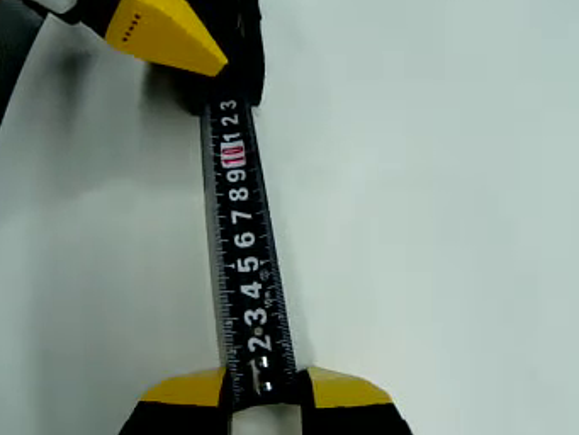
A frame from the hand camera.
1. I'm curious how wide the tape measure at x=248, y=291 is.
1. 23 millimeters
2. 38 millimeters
1.
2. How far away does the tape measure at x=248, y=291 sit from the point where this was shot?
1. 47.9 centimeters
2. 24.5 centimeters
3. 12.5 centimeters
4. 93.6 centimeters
3.
